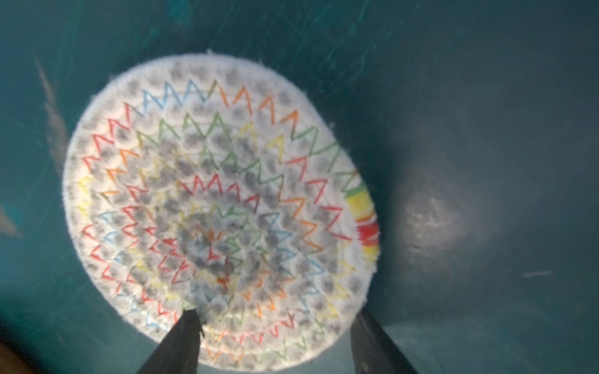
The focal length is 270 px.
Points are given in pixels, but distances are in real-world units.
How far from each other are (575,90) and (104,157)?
12.2 cm

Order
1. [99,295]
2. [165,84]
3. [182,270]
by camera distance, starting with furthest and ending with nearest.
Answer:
[99,295], [182,270], [165,84]

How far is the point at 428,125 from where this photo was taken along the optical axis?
0.074 meters

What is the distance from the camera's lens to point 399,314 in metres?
0.098

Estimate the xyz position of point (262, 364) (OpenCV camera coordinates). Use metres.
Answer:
(-0.014, 0.060, 0.101)

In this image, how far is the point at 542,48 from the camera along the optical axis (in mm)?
66

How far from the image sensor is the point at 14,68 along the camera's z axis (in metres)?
0.075

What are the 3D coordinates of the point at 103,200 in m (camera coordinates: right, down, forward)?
(-0.063, 0.004, 0.080)

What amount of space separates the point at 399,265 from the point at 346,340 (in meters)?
0.036

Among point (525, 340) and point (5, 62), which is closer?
point (5, 62)

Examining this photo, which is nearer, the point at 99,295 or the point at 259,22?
the point at 259,22

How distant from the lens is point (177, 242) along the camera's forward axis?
8.5 centimetres

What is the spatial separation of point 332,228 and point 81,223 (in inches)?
3.27

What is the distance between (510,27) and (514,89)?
0.52 inches

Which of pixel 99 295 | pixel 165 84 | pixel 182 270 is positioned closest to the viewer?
pixel 165 84

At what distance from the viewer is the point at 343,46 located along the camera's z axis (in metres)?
0.068

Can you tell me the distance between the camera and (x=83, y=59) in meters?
0.072

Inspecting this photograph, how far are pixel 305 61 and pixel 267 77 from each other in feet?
0.041

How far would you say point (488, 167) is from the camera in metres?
0.077

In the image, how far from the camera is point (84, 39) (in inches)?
2.76

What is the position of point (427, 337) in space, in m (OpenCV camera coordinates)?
(0.043, 0.047, 0.100)

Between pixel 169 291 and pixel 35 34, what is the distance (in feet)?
0.287

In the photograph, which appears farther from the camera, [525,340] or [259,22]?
[525,340]
